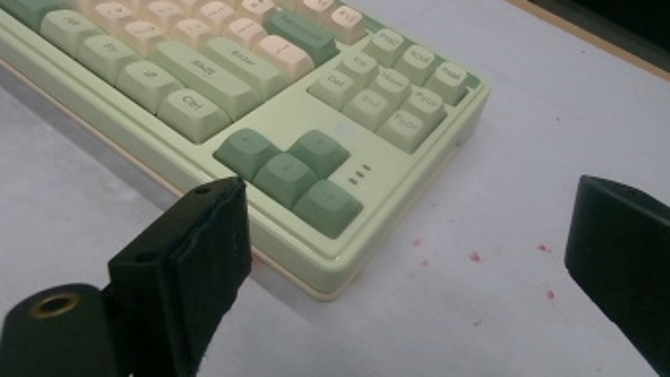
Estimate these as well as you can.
Work out how far the arrow keys is from the camera's viewpoint. Report lengths in cm.
15.5 cm

Can you estimate how wide one of the arrow keys actually is (cm)?
1.7 cm

